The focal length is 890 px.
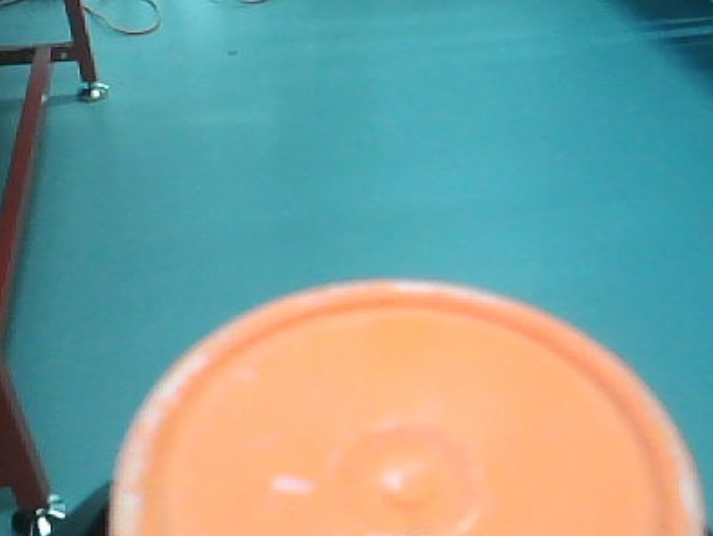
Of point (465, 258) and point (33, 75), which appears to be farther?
point (33, 75)

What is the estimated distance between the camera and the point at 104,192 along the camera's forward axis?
2003 millimetres

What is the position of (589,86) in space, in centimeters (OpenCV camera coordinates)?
(62.5, -48.9, 240.3)

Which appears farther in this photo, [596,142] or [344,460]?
[596,142]

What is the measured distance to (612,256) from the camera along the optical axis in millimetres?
1833

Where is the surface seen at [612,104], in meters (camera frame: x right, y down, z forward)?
(0.669, -0.428, 2.332)

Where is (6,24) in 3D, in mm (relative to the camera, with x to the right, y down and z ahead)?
(-1022, -711, 2659)

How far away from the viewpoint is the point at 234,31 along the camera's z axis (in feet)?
8.714

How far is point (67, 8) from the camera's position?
2.228 m

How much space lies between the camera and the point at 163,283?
1.756 meters

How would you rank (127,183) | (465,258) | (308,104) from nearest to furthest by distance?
(465,258), (127,183), (308,104)

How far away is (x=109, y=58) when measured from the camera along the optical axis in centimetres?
251.4

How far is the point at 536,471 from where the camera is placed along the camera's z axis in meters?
0.085

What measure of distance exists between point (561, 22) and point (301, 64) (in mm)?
823

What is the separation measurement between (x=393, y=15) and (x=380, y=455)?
2784 millimetres

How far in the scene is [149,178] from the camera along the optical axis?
205.0 centimetres

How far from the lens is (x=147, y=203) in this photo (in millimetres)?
1971

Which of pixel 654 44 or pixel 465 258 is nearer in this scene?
pixel 465 258

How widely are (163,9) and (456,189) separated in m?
1.268

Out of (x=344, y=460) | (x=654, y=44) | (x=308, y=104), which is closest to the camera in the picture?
(x=344, y=460)

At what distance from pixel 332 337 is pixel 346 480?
0.017 metres

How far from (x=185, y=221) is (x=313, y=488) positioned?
1.877m

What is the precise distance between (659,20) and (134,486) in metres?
2.912
